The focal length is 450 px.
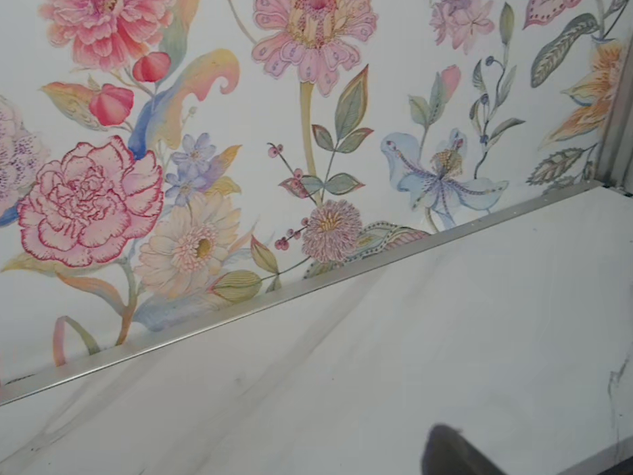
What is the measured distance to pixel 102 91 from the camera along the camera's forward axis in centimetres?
39.9

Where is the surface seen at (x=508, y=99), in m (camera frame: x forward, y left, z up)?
(0.686, -0.248, 0.178)

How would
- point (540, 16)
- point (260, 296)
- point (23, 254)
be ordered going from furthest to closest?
point (540, 16), point (260, 296), point (23, 254)

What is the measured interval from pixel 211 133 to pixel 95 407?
0.953 ft

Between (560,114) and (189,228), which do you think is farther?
(560,114)

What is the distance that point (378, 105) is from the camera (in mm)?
583

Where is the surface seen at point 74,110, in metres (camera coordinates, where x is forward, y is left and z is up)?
(0.392, 0.232, 0.114)

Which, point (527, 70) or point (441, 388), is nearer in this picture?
point (441, 388)

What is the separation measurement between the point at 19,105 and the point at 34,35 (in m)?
0.062

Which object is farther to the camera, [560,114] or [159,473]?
[560,114]

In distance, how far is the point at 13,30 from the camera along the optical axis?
33.5 centimetres

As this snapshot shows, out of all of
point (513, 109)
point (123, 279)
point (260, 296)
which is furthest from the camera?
point (513, 109)

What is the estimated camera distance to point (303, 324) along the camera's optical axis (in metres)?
0.532

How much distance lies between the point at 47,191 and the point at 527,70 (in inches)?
24.53

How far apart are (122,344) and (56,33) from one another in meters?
0.338

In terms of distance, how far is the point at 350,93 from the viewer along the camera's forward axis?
1.818ft

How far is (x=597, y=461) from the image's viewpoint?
42.9 centimetres

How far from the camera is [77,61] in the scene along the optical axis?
0.375 meters

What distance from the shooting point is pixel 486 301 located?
572 mm

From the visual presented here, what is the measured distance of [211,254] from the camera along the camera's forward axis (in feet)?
1.784

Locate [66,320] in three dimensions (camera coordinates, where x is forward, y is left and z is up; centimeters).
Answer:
(47.7, 28.3, -9.0)

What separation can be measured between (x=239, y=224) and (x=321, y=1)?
250 millimetres

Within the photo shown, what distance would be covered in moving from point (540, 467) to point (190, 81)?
42.8 cm
